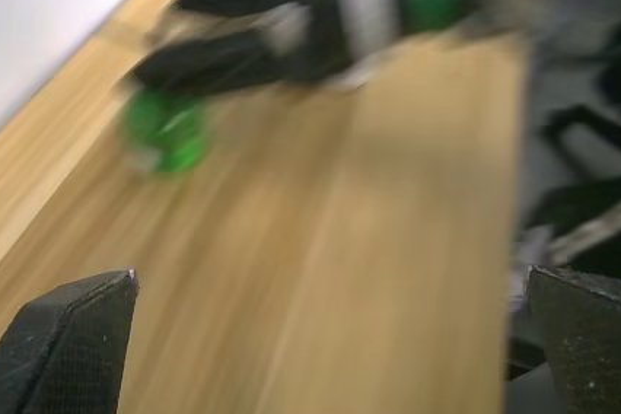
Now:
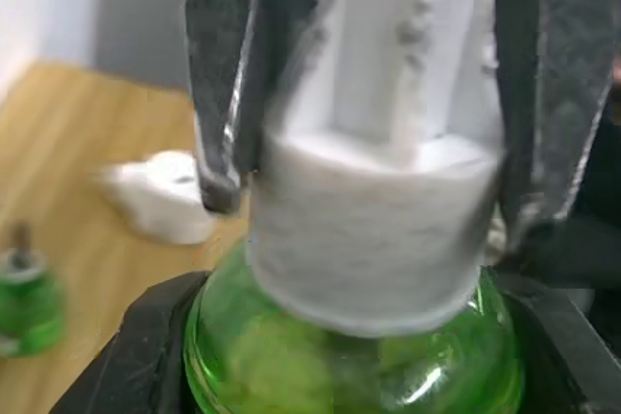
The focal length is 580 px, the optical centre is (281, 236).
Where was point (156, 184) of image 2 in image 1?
hidden
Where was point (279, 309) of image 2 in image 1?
out of view
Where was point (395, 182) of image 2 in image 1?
out of view
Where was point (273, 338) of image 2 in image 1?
out of view
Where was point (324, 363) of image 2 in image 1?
out of view
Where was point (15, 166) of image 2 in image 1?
hidden
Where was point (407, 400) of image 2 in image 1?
out of view
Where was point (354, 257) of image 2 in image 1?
out of view
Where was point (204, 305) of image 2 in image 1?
moved
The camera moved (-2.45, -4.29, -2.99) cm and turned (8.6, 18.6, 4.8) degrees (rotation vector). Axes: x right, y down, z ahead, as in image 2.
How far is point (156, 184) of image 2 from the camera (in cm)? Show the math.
In image 1: hidden, so can't triangulate
Estimated depth ≈ 39.9 cm
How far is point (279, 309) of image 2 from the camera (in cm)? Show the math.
In image 1: out of view, so can't triangulate
Estimated depth ≈ 6.2 cm
